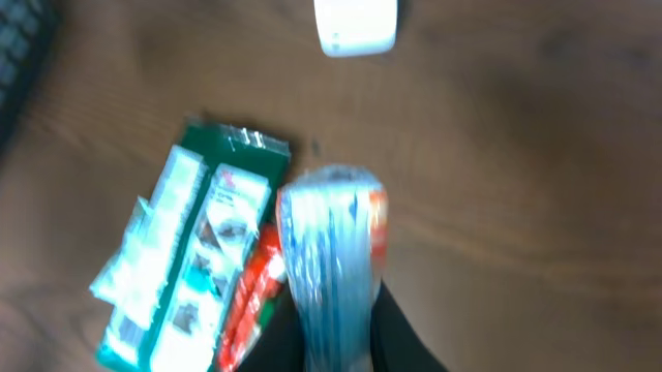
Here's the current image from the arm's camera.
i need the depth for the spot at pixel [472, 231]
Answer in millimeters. 371 mm
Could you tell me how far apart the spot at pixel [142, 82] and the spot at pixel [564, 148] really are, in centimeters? 52.7 cm
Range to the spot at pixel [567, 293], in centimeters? 35.2 cm
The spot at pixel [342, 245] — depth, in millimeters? 73 mm
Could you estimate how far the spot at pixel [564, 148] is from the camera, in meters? 0.368 m
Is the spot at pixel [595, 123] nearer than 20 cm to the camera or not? no
